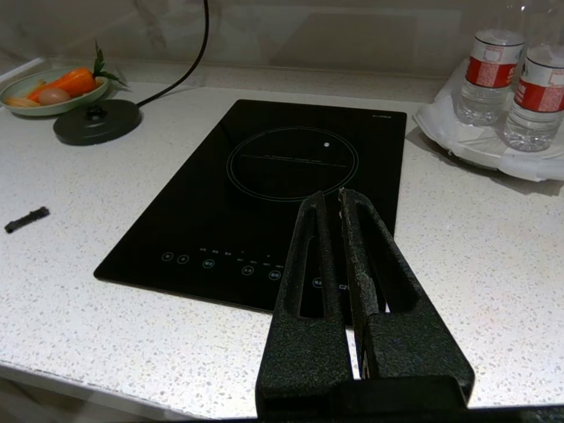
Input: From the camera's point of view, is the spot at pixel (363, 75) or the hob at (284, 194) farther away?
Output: The spot at pixel (363, 75) is more distant.
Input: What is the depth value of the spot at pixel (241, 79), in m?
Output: It's about 0.757 meters away.
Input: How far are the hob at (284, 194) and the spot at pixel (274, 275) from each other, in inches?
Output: About 5.2 inches.
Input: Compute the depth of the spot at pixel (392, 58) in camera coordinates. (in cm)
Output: Depth: 65.8 centimeters.
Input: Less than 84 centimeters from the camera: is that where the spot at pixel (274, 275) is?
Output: yep
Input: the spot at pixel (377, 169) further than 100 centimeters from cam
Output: nope
